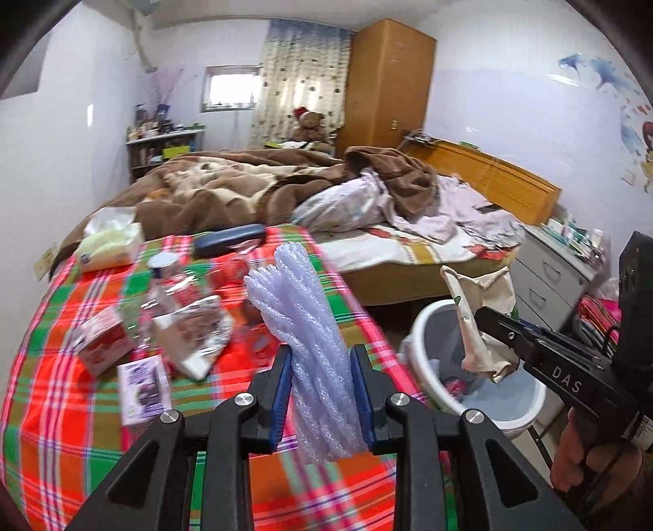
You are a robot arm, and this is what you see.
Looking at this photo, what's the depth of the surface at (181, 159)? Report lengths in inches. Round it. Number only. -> 50
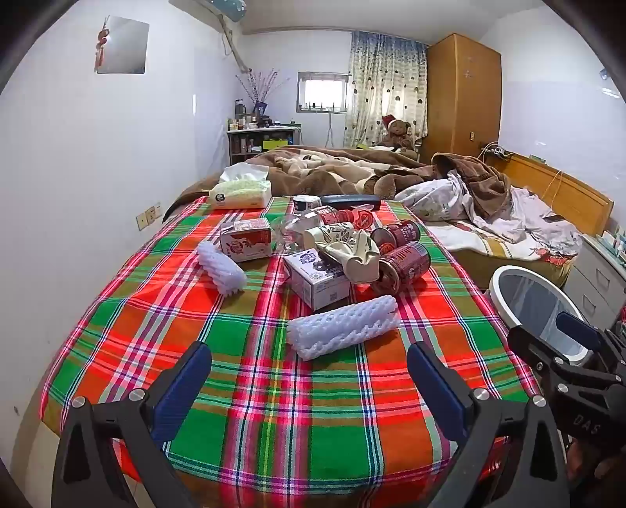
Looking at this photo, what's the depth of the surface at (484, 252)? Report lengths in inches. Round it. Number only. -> 26
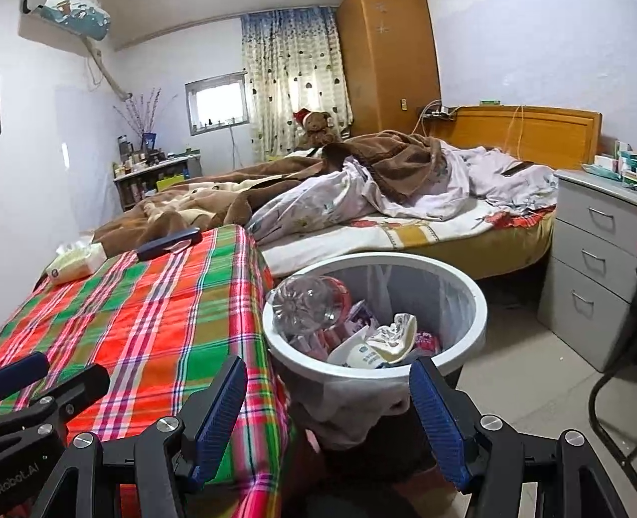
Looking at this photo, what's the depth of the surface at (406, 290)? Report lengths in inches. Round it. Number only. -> 16
